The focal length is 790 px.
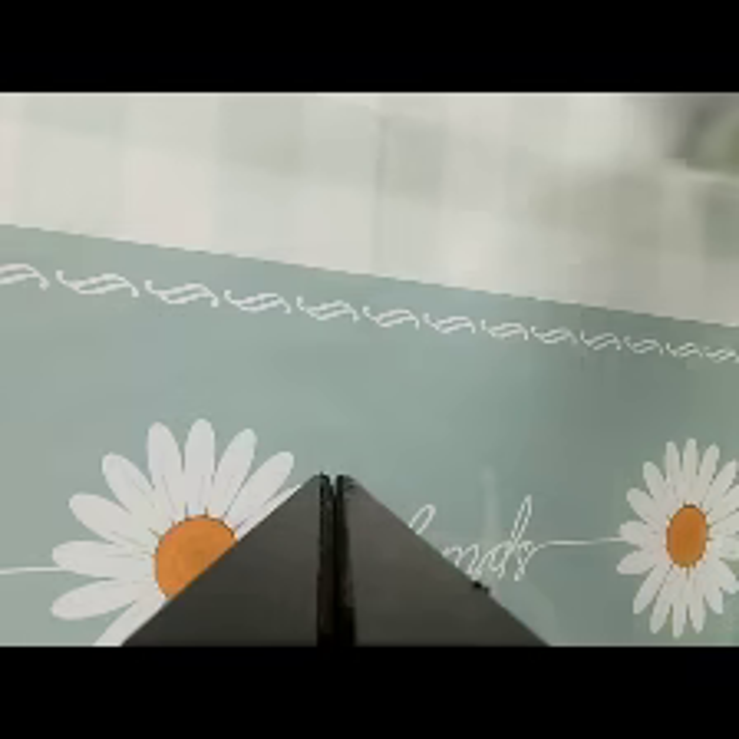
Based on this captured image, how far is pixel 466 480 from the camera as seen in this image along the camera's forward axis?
40.2 centimetres

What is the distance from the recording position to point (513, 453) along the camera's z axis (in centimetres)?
41.5

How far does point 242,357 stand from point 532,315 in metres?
0.165

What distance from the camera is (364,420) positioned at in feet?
1.226

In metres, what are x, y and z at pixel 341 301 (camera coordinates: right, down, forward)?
(-0.001, -0.037, 0.367)

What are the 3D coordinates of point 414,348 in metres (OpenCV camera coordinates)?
(0.034, -0.017, 0.386)

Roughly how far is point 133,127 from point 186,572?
18.5cm

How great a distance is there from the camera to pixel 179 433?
33.2cm

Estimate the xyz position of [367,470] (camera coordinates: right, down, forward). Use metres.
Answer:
(0.011, 0.041, 0.375)

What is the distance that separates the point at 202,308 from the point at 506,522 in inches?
7.68

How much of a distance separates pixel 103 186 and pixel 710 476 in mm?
390

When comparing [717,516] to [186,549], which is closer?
[186,549]

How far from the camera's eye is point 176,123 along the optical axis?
1.078 ft

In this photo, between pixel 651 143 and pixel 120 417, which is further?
pixel 651 143

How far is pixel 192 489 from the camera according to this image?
1.098ft

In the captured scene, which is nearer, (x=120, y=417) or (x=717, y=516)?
(x=120, y=417)

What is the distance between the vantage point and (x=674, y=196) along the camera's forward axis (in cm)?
46.9

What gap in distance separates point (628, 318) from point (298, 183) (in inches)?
8.43

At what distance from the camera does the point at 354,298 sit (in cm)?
37.0

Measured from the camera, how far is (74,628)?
31.3 cm

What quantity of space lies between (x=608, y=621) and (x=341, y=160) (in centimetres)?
29.6
